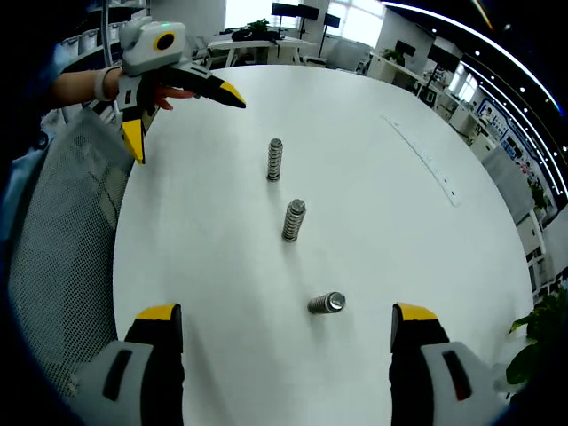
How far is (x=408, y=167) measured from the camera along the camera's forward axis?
30.1 centimetres

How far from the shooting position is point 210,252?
0.595 feet

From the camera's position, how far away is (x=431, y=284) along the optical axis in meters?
0.186

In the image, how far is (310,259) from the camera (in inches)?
7.51

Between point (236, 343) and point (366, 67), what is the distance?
4.263 metres

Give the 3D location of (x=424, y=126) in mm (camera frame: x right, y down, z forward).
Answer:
(470, -321, 456)

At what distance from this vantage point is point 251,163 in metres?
0.250

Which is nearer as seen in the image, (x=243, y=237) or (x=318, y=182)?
(x=243, y=237)

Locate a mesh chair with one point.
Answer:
(53, 231)

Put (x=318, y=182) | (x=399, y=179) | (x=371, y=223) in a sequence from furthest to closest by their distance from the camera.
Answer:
1. (x=399, y=179)
2. (x=318, y=182)
3. (x=371, y=223)

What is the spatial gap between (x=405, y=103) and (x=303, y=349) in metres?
0.865

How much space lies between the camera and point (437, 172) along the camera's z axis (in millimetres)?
318

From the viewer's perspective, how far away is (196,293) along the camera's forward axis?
0.518ft

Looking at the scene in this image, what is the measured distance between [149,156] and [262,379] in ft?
1.157

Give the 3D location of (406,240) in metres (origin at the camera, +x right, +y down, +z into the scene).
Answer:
(0.162, 0.027, 0.217)

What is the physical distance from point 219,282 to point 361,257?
154 millimetres

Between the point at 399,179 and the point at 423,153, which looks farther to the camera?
the point at 423,153

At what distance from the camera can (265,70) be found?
1.665ft
